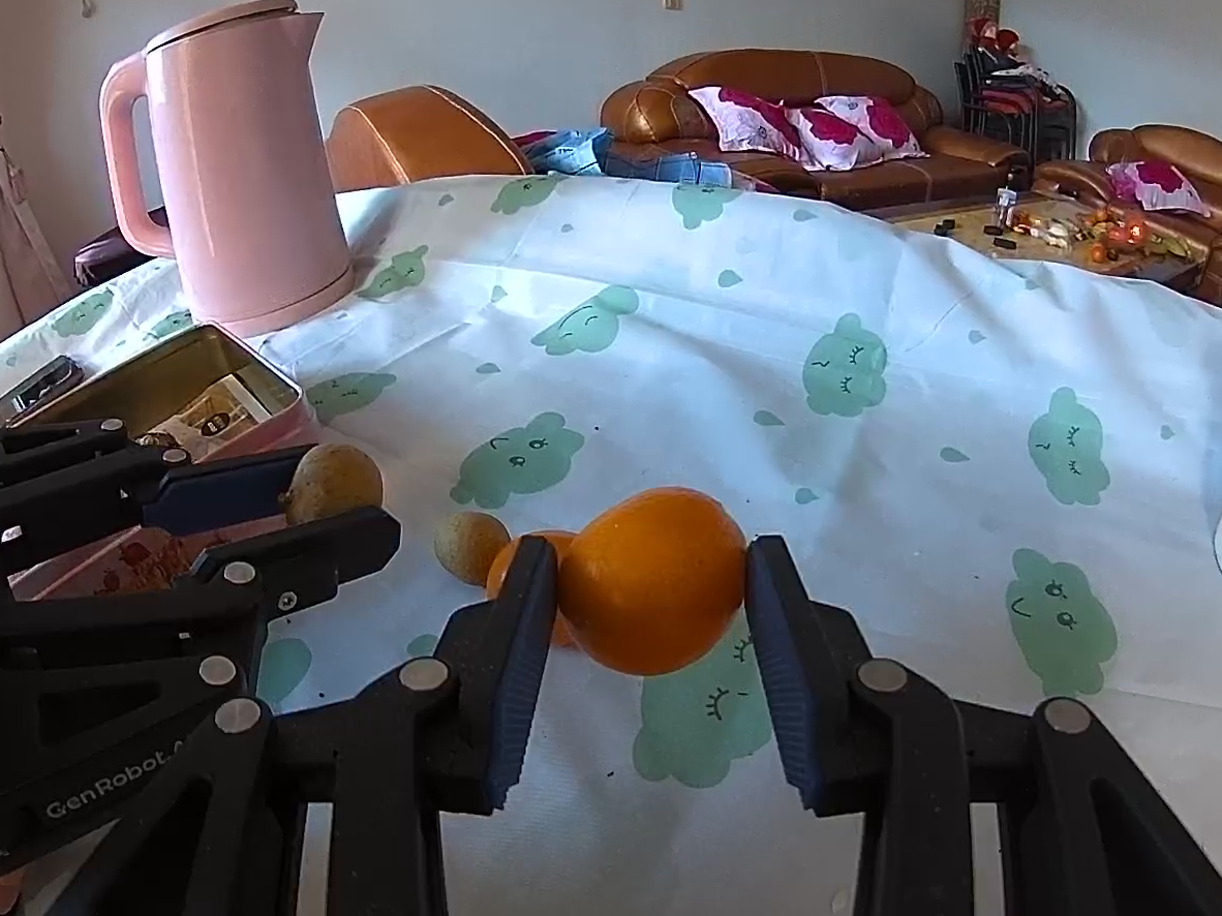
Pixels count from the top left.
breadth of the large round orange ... 3.9 cm
